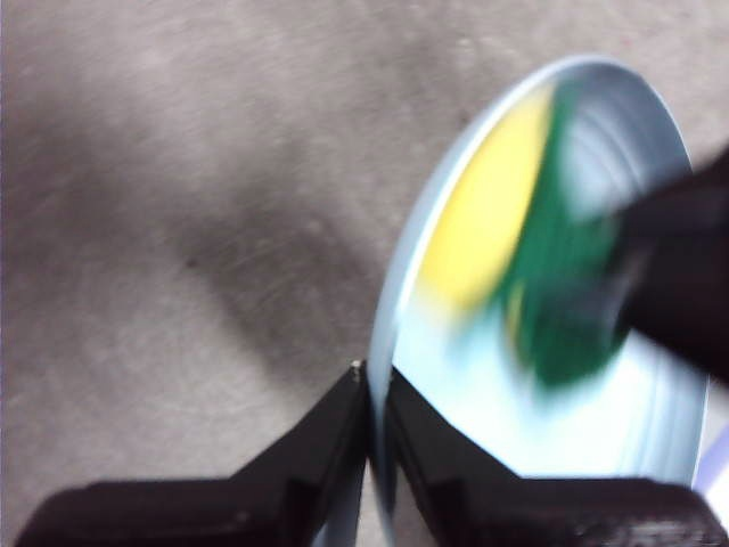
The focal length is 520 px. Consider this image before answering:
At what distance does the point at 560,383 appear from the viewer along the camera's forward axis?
182mm

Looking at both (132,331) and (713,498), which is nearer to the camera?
(132,331)

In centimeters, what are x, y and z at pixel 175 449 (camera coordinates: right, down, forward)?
(-8.8, 7.8, 23.3)

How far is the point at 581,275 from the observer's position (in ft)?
0.556

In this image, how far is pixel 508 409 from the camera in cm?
17.0

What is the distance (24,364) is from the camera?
21.6 cm

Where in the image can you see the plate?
(535,433)

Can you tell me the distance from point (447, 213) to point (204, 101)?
0.564 feet

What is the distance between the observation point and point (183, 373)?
239 mm

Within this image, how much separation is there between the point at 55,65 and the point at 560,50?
30.5 cm

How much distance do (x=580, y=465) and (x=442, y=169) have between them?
0.419ft

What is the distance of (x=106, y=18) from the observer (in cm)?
25.4

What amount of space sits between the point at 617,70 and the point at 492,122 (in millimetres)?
60

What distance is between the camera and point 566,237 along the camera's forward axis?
6.82 inches

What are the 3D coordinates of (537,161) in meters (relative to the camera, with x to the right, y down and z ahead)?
(0.051, -0.035, 0.161)

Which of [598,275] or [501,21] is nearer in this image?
[598,275]

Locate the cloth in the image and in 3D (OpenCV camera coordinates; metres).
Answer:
[535, 262], at (0.053, -0.004, 0.168)

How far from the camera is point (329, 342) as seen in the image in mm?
269

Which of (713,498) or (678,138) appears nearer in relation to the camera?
(678,138)
